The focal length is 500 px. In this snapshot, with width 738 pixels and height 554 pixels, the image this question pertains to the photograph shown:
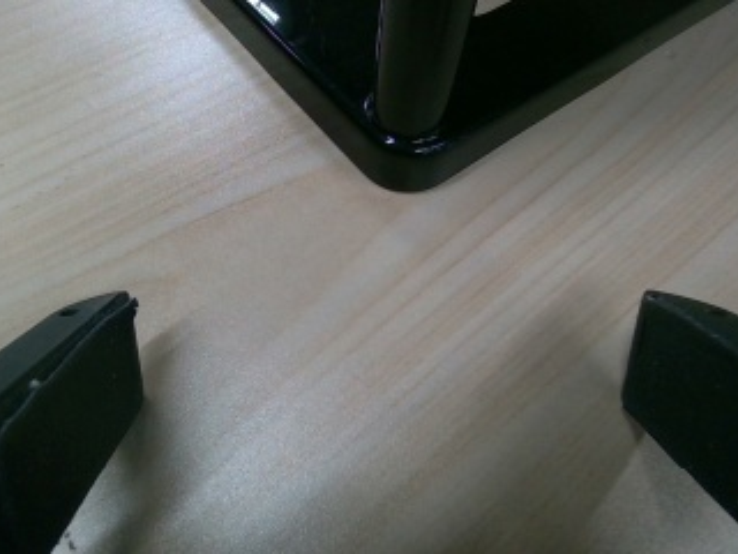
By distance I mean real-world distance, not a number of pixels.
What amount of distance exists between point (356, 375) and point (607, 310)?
0.181 ft

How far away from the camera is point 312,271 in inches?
4.28

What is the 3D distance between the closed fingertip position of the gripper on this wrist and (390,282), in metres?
0.009

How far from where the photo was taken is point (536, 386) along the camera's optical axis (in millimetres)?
101

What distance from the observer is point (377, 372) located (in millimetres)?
100

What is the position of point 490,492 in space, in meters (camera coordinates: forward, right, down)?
(0.092, 0.022, 0.039)

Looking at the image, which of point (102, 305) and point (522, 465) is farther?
point (522, 465)

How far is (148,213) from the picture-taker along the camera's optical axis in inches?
4.43

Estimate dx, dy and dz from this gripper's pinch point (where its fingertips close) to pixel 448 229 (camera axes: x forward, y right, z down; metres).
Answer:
(0.002, 0.017, -0.018)

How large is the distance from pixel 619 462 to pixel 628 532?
0.01 m

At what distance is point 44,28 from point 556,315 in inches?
6.20

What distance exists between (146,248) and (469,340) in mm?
73

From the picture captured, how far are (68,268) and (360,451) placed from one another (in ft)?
0.24

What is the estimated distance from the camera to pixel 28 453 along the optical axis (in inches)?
2.11

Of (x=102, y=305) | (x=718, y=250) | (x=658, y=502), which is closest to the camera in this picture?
(x=102, y=305)

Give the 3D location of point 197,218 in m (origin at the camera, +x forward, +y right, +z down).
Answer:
(0.113, -0.040, -0.014)

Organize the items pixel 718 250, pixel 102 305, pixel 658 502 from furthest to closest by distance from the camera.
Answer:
pixel 718 250
pixel 658 502
pixel 102 305

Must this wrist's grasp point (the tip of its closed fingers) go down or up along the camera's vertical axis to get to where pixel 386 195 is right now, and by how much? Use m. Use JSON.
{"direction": "up", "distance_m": 0.027}

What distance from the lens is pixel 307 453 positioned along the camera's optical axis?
92 mm

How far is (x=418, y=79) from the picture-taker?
9.8 centimetres

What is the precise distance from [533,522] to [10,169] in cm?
13.8

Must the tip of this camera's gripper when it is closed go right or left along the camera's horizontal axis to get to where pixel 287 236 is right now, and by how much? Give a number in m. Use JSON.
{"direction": "left", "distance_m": 0.020}

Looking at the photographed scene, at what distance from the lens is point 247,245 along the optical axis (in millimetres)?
110

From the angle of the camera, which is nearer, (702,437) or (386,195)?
(702,437)

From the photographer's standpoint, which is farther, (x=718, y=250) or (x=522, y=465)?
(x=718, y=250)

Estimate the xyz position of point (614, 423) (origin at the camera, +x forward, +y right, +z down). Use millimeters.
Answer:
(99, 47, 28)

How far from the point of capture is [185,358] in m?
0.10
